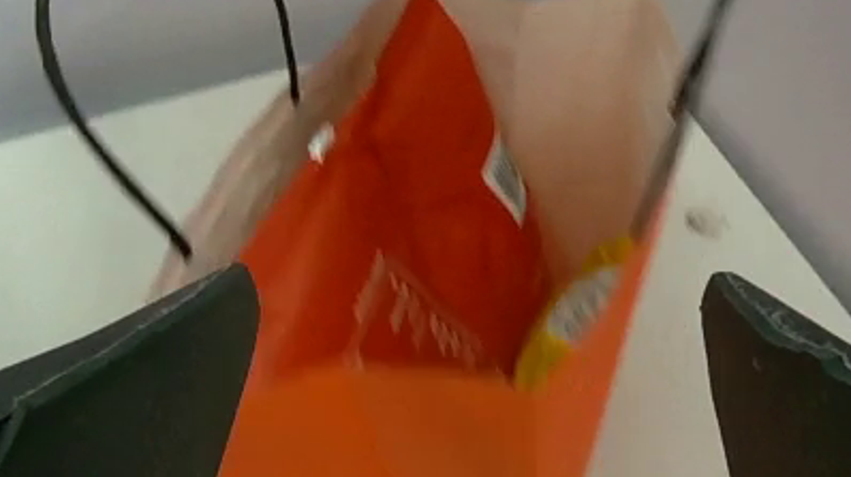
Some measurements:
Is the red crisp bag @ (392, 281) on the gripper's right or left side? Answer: left
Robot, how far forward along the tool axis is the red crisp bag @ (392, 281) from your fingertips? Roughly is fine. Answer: 82 millimeters
